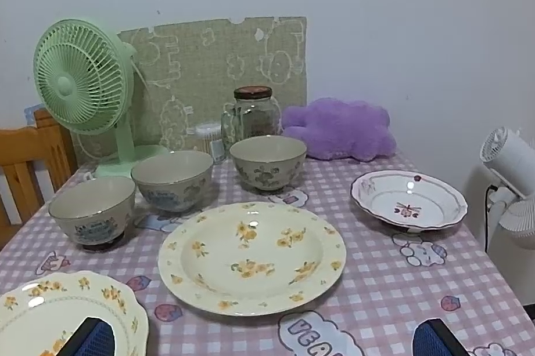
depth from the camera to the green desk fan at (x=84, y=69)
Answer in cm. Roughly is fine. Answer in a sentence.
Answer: The green desk fan at (x=84, y=69) appears at a camera distance of 47 centimeters.
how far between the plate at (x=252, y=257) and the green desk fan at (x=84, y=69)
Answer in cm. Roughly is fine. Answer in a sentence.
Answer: The Euclidean distance from the plate at (x=252, y=257) to the green desk fan at (x=84, y=69) measures 39 centimeters.
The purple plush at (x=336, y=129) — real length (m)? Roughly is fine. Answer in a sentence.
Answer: Lengthwise, the purple plush at (x=336, y=129) comes in at around 0.21 meters.
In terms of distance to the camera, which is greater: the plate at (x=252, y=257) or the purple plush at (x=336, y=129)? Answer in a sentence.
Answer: From the camera's viewpoint, the farther of the plate at (x=252, y=257) and the purple plush at (x=336, y=129) is the purple plush.
